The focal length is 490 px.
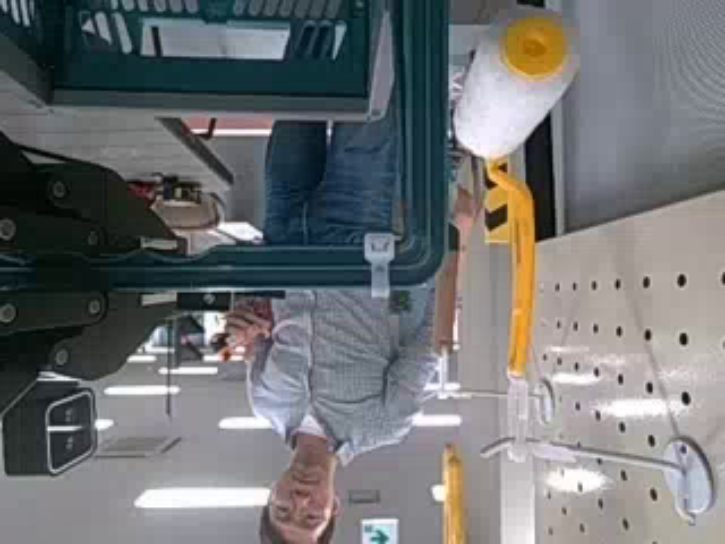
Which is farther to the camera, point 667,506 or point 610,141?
point 610,141

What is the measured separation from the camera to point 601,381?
0.32 m

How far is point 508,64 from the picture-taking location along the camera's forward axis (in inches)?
7.82

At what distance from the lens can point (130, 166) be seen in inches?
45.05

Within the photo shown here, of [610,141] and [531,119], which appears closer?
[531,119]

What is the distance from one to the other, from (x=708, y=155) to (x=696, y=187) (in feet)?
0.06

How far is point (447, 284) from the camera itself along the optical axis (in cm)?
41.0

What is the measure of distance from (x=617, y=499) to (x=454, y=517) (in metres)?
0.13

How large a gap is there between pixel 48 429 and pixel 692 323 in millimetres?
370

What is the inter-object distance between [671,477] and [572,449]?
0.06 metres

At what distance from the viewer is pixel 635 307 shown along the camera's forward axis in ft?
0.91

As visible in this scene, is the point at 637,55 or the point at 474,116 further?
the point at 637,55

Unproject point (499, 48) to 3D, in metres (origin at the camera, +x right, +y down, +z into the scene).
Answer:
(0.056, -0.092, 0.201)

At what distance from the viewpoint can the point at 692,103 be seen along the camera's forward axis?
10.81 inches

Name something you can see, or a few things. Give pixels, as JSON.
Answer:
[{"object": "crate", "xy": [254, 268]}, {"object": "person", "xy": [334, 363]}]

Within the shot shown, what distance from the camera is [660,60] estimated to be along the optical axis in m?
0.30

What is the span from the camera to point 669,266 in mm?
248

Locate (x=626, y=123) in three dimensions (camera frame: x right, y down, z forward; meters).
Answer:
(0.186, -0.104, 0.340)
